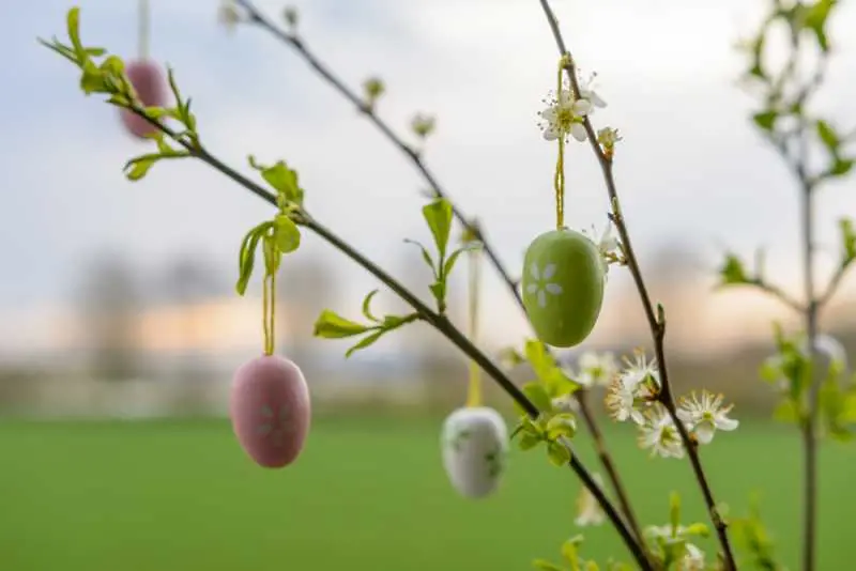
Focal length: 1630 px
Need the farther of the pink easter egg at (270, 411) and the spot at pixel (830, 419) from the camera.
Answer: the spot at pixel (830, 419)
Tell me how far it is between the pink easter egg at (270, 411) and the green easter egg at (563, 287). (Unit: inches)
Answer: 4.9 inches
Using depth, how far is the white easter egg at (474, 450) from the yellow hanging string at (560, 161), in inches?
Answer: 8.6 inches
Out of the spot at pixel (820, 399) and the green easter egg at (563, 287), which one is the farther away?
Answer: the spot at pixel (820, 399)
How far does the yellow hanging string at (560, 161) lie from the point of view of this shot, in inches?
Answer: 20.6 inches
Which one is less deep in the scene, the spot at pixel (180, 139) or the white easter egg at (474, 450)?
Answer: the spot at pixel (180, 139)
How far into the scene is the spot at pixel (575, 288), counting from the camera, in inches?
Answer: 20.1 inches
